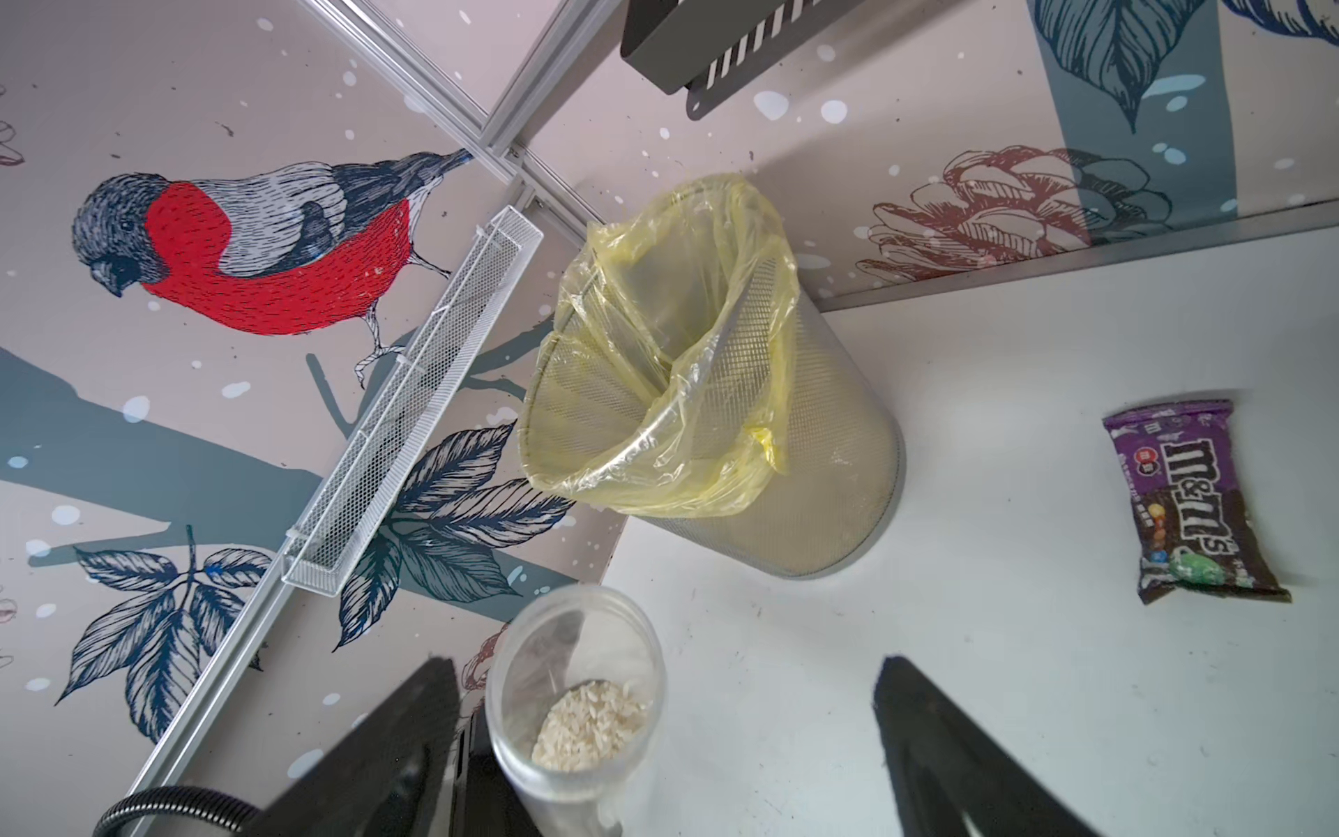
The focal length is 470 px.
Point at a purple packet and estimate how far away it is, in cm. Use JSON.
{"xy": [1174, 446], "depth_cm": 30.5}
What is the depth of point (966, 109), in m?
0.398
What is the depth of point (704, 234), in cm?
40.9
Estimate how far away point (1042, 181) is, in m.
0.416
